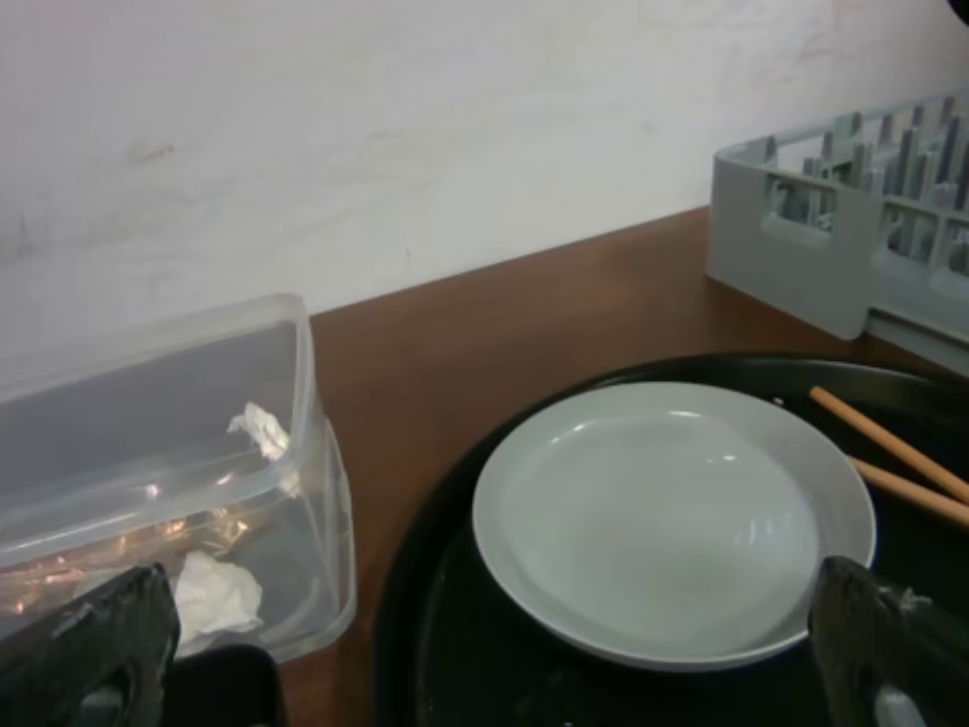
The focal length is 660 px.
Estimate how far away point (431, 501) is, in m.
0.346
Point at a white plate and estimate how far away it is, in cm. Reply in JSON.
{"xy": [669, 497], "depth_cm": 34.6}
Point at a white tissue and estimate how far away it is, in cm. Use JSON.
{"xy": [217, 592], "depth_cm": 28.8}
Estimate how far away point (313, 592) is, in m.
0.305
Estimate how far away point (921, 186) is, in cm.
57.0
